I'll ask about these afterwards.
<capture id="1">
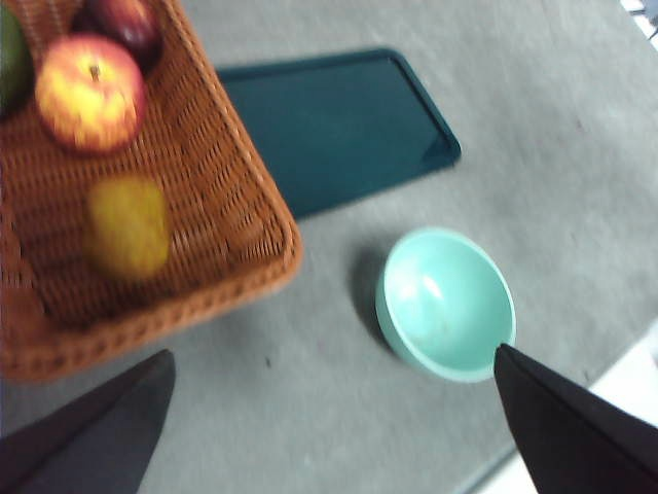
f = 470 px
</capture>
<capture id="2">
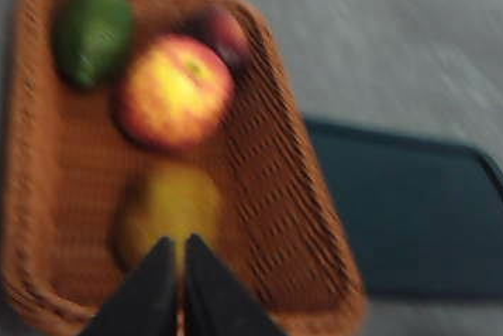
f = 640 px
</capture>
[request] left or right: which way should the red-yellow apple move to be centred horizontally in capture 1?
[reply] right
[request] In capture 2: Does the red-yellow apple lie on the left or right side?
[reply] left
